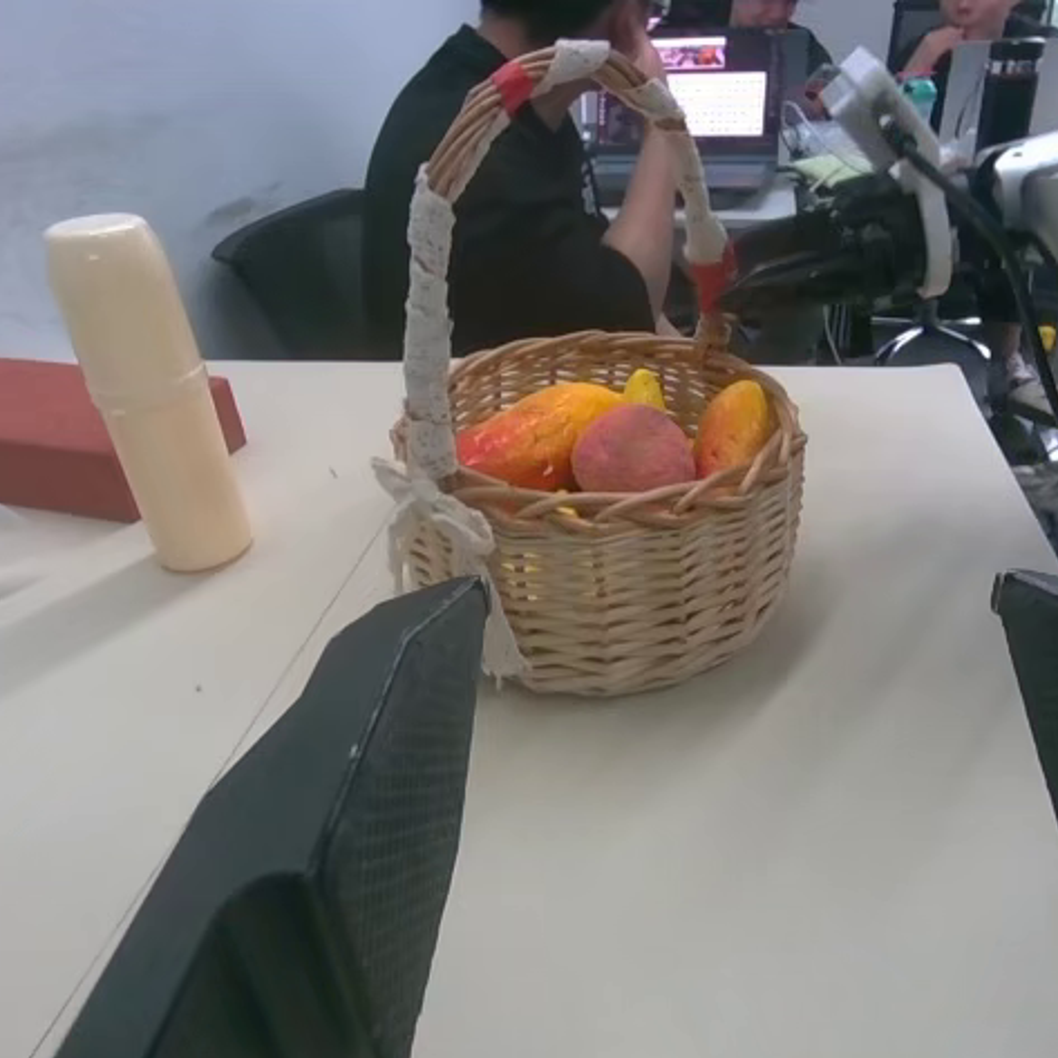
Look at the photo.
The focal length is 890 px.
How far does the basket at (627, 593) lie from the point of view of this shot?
Roughly 360 mm.
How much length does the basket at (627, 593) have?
Best guess, 257 mm.
